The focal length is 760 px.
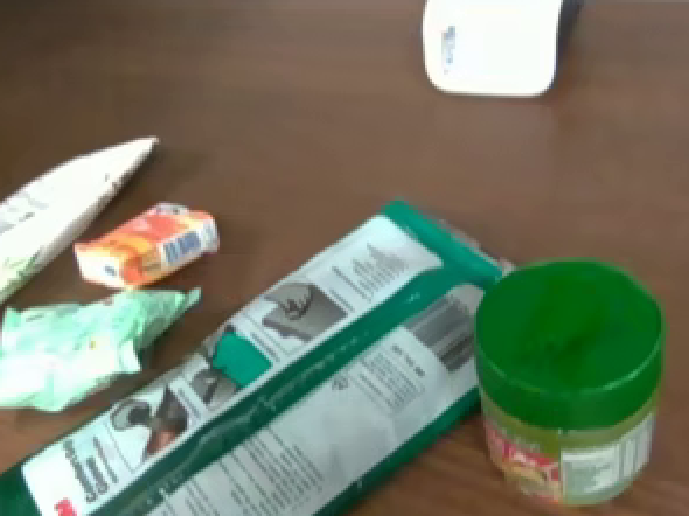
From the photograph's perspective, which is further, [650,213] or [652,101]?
[652,101]

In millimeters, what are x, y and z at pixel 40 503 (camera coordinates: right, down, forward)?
(-151, 122, 360)

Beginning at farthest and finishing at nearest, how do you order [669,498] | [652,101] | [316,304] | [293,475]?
[652,101]
[316,304]
[293,475]
[669,498]

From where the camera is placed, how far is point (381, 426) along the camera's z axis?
1.149 feet

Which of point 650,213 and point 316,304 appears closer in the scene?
point 316,304

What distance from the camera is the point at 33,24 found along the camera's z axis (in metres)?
0.833

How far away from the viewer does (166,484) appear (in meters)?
0.345

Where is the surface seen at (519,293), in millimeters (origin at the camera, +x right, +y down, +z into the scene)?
(67, 14, 297)

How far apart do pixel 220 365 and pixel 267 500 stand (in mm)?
81

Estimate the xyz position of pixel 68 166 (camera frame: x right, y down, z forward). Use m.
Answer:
(-0.197, -0.065, 0.534)

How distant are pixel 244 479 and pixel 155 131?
1.159 feet

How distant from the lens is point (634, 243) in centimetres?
41.7

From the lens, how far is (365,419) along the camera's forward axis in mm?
353

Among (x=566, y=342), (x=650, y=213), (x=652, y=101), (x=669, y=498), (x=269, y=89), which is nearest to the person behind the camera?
(x=566, y=342)

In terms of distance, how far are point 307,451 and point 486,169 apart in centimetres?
22.8

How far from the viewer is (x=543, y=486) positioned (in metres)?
0.306

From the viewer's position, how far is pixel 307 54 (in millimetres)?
645

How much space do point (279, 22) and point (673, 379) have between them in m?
0.488

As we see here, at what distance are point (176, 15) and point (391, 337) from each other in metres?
0.512

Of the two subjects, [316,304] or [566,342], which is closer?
[566,342]

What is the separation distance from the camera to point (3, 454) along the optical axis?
40.0cm

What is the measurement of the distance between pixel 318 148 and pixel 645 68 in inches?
8.86

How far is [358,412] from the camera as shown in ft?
1.166
